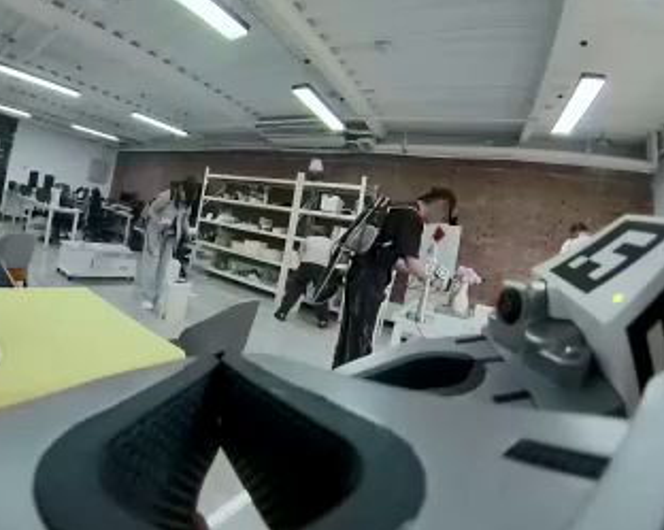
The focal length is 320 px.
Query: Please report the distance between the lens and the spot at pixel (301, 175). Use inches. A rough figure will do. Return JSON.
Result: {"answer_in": 189}
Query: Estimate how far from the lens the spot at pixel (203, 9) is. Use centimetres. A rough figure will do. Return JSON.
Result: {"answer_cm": 160}
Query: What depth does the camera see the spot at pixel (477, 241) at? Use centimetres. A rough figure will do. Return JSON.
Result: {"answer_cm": 451}
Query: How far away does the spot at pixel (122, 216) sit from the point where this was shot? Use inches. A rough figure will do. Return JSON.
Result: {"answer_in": 171}
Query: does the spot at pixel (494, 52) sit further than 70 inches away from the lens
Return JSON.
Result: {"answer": true}
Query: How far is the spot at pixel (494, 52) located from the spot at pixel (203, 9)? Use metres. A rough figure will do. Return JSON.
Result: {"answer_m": 2.50}
